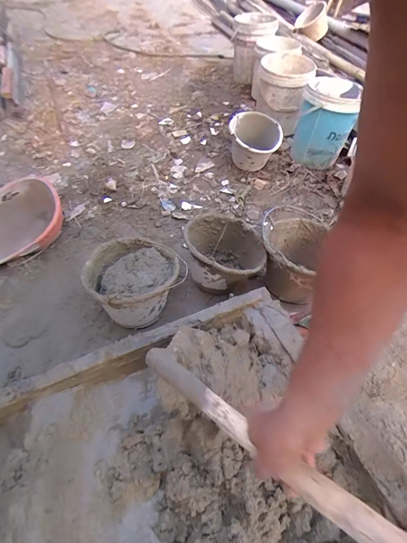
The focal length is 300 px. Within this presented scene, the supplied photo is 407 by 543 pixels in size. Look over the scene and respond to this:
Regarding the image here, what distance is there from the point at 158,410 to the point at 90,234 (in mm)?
812

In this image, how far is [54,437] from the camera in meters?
0.753

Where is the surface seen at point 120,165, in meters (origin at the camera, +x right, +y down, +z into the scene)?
(-0.459, -0.591, 1.657)

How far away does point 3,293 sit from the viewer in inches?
43.99

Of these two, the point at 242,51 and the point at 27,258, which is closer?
the point at 27,258

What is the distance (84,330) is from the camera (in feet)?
3.340

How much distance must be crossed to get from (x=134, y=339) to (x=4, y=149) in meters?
1.508

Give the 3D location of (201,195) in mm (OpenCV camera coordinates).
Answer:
(-13, -390, 1523)

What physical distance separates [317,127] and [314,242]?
0.720 meters

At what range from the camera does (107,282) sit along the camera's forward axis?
0.952 metres

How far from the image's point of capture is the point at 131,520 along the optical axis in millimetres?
731

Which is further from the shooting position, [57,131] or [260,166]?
[57,131]

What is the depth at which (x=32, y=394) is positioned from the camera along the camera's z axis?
2.549 ft

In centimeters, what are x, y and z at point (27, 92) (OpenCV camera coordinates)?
(-123.4, -125.6, 209.0)

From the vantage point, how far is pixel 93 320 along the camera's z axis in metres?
1.045

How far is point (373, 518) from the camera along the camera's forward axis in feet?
0.991

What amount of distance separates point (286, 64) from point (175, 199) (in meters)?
1.152

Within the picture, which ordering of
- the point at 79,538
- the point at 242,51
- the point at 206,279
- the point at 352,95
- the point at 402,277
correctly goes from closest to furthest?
1. the point at 402,277
2. the point at 79,538
3. the point at 206,279
4. the point at 352,95
5. the point at 242,51

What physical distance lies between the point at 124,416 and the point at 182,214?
35.62 inches

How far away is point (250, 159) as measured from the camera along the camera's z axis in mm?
1595

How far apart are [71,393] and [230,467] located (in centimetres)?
46.6

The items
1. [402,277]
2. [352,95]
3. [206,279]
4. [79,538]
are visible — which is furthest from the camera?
[352,95]

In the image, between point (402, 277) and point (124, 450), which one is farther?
point (124, 450)
